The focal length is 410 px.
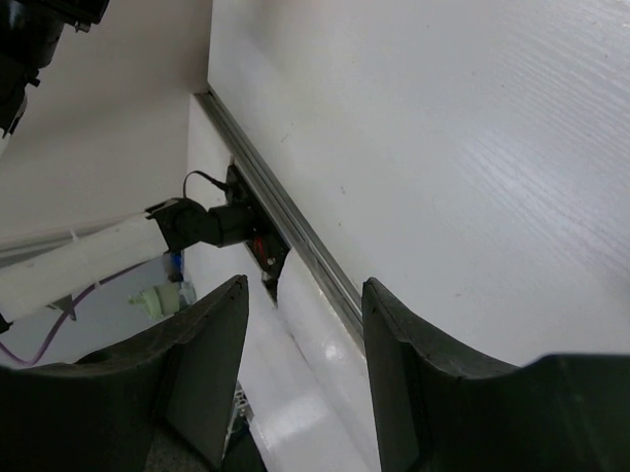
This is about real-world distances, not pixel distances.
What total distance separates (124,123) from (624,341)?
0.771m

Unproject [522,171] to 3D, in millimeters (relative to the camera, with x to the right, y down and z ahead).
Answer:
(134, -42, 257)

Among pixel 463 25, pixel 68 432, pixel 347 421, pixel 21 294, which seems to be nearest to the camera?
pixel 68 432

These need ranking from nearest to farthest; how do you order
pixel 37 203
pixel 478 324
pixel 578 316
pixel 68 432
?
pixel 68 432, pixel 578 316, pixel 478 324, pixel 37 203

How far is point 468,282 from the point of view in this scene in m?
0.313

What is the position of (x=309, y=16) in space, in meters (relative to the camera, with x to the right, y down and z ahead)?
(-0.006, -0.224, 0.408)

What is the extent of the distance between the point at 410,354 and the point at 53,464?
5.8 cm

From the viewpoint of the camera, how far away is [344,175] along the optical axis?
420 mm

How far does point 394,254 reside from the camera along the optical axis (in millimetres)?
379

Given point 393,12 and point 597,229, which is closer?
point 597,229

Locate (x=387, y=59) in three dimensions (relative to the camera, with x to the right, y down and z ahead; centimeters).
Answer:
(6.0, -14.7, 33.3)

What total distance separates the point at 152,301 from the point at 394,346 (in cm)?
102.4

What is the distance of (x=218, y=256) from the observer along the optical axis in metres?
0.837

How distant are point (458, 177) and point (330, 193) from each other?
0.173 metres

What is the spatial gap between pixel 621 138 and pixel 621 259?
6.6 cm

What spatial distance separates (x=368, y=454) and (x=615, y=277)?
385 mm

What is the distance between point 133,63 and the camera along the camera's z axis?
2.164 feet

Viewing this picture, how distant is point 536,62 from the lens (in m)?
0.234

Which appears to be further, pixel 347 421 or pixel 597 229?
pixel 347 421

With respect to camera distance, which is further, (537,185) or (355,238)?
(355,238)

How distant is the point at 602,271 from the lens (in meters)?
0.230

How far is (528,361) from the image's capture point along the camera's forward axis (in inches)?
11.15

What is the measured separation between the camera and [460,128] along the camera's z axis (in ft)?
0.948
